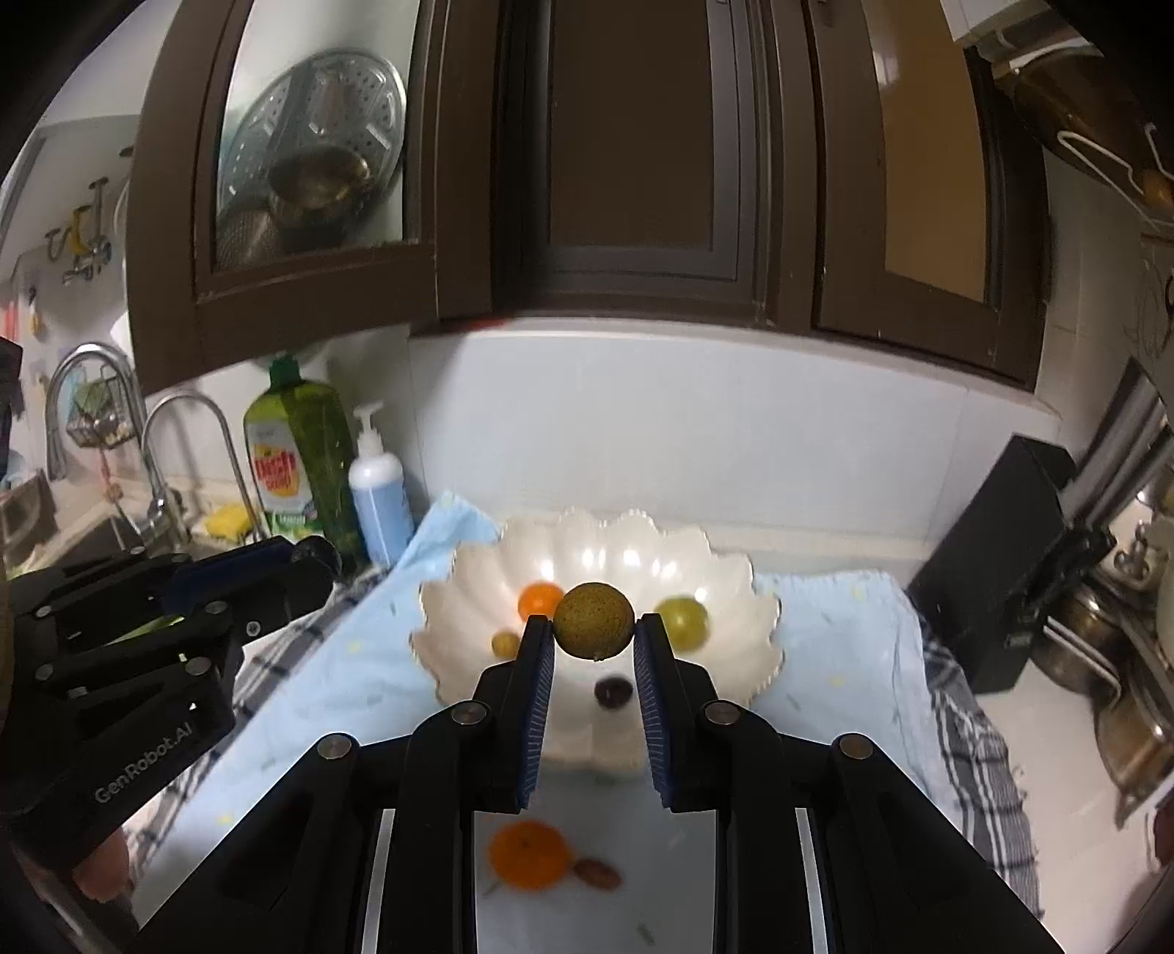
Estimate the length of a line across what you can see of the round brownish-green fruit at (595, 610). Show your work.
Physical span ≈ 2.1 cm
Edges: (585, 659), (601, 583)
Span in pixels = √((601 − 585)² + (659 − 583)²) = 78 px
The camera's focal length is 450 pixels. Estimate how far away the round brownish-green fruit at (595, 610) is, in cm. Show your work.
Distance from the camera = focal length × physical span / span in pixels = 450 × 2.1 / 78 = 12.1 cm
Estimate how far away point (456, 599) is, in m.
0.369
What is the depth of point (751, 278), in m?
0.464
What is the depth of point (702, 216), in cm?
44.7
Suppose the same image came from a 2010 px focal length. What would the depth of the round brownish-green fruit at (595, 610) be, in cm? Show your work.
Distance from the camera = focal length × physical span / span in pixels = 2010 × 2.1 / 78 = 54.1 cm
